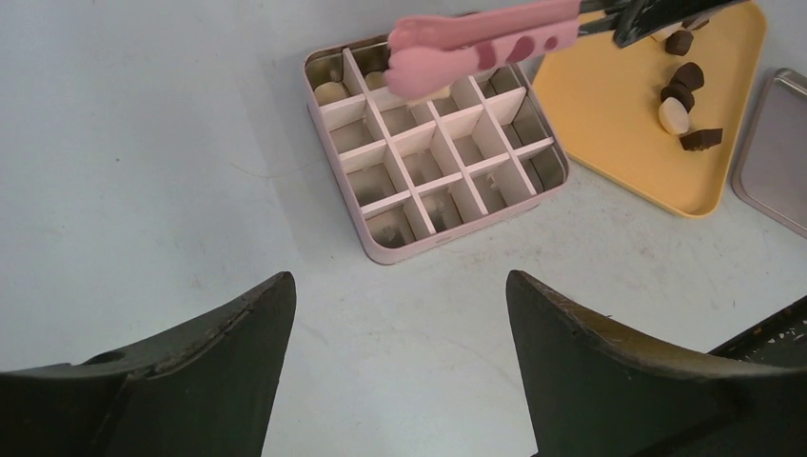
### How much more forward travel do the fingers need to be level with the divided box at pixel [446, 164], in inches?
7.4

### How far laterally do the gripper fingers have to travel to be aligned with the divided box, in inches?
right 1.5

